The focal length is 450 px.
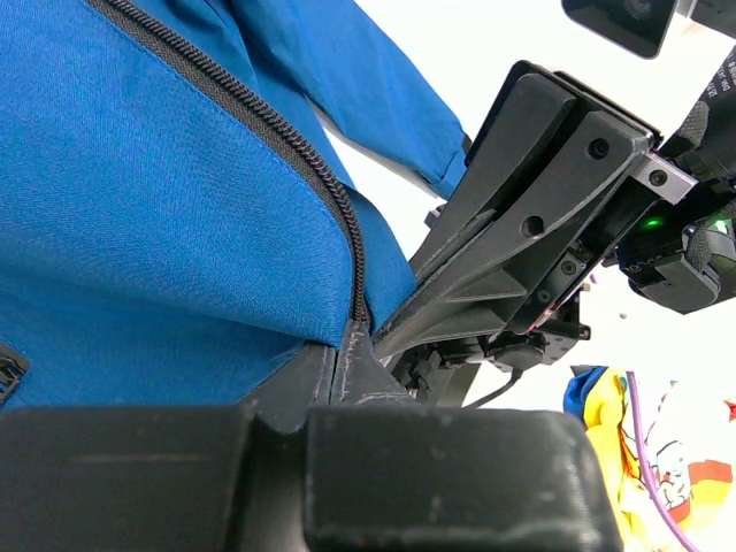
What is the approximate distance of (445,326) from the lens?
0.200 metres

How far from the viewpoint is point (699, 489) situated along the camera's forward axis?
657 millimetres

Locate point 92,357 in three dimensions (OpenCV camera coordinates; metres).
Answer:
(-0.095, 0.027, 0.159)

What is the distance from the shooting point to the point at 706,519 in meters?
0.658

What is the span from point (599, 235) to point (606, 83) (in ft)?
0.192

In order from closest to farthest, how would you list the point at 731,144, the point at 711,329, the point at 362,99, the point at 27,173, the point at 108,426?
the point at 108,426, the point at 27,173, the point at 731,144, the point at 711,329, the point at 362,99

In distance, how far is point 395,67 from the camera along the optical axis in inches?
20.27

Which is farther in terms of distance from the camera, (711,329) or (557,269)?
(711,329)

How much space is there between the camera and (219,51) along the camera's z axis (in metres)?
0.342

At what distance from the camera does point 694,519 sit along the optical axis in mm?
639

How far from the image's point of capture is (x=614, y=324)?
0.377 metres

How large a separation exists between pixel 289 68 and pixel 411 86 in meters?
0.193

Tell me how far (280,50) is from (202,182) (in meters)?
0.304

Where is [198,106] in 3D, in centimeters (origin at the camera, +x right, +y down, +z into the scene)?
(-4.2, -4.6, 11.8)

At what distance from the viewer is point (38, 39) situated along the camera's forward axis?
0.377ft

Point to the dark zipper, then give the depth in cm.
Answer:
(328, 184), 12.6 cm

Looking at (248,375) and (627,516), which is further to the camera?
(627,516)

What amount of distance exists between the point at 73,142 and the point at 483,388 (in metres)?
0.507
